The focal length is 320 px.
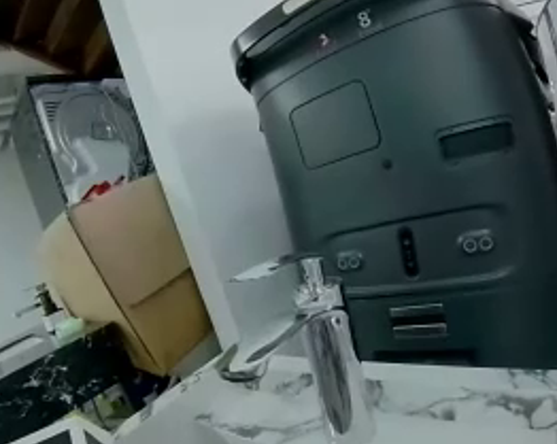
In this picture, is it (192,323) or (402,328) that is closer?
(402,328)

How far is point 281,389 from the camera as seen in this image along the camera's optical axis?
34.3cm

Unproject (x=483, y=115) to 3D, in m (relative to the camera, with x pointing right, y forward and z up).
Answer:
(0.310, 0.474, 0.176)

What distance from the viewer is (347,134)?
1.920 feet

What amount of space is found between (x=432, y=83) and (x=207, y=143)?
20.25 inches

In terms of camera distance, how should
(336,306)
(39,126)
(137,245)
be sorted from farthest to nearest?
1. (39,126)
2. (137,245)
3. (336,306)

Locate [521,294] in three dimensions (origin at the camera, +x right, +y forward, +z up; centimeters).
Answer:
(40.6, 47.0, -9.4)

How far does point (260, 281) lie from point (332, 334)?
23.96 inches

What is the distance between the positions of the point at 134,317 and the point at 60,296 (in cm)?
43.6

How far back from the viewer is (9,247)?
246.2 cm

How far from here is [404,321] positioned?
0.574 m

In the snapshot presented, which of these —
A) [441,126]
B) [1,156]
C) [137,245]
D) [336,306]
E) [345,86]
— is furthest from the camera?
[1,156]

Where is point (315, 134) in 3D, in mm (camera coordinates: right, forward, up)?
(69, 622, 163)

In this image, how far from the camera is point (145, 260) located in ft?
2.338

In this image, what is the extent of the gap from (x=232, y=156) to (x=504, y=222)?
0.632m

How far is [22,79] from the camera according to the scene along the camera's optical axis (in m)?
2.200

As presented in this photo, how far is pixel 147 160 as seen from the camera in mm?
1660

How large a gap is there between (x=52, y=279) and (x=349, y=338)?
996mm

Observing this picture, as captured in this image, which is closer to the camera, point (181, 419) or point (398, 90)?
point (181, 419)

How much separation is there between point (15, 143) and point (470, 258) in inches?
82.86

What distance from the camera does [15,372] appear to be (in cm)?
49.1

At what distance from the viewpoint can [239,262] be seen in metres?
0.801

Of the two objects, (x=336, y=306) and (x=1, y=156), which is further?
(x=1, y=156)
